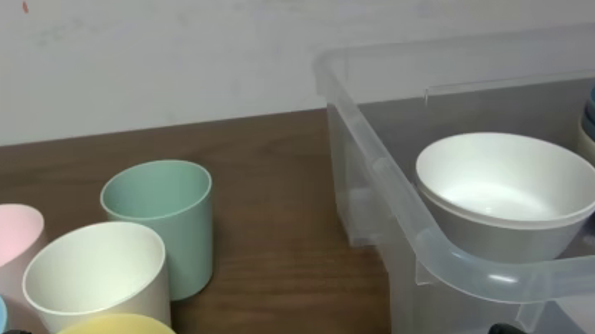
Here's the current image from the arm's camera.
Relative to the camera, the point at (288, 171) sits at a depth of 484 millimetres.
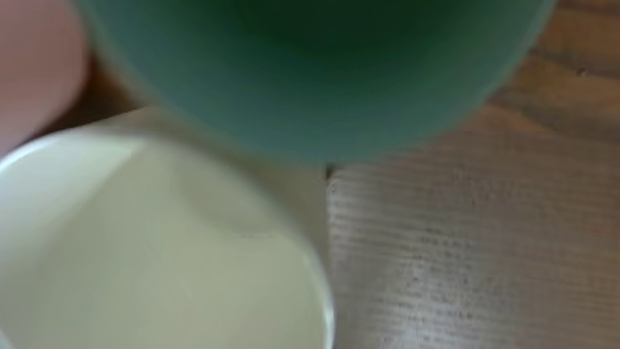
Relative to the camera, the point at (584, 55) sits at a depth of 150 millimetres.
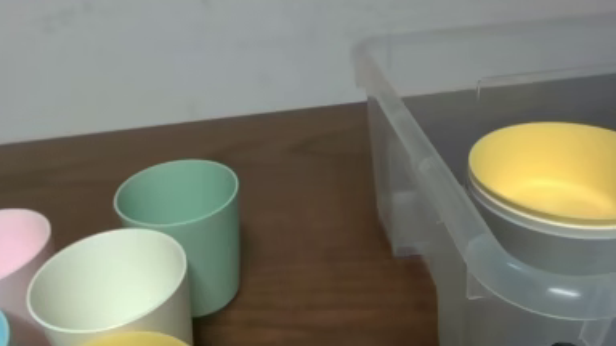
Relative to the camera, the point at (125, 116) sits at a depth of 585 millimetres.
